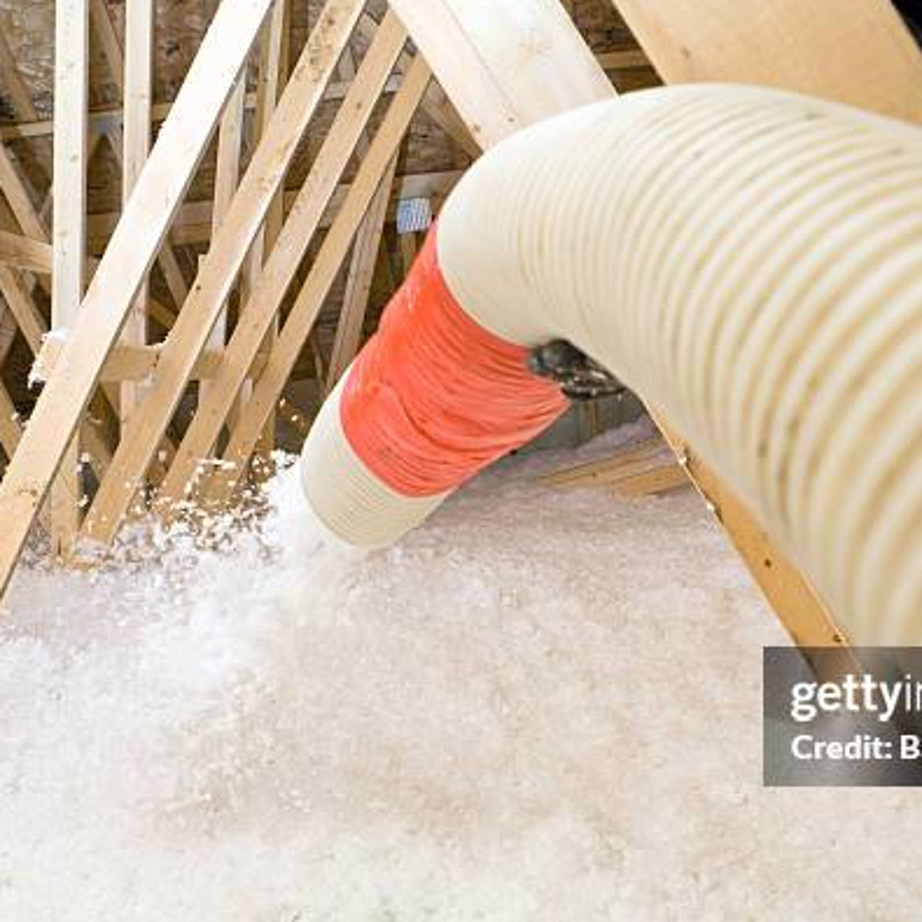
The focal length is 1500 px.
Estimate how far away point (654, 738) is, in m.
2.12
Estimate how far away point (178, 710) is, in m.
2.14
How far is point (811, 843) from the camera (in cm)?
187.2
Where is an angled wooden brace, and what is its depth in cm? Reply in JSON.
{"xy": [283, 262], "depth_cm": 258.7}
